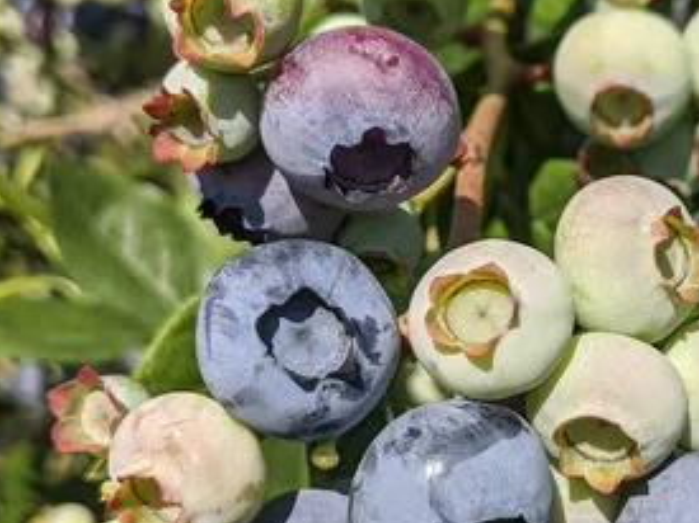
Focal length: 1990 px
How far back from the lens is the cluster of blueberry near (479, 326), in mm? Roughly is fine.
approx. 147 mm
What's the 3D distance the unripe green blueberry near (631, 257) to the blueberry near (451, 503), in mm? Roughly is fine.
approx. 24 mm
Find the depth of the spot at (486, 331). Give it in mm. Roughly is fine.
approx. 147 mm
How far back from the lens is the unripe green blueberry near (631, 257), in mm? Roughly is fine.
approx. 152 mm
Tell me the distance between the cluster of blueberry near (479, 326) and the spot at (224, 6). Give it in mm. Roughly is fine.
approx. 31 mm
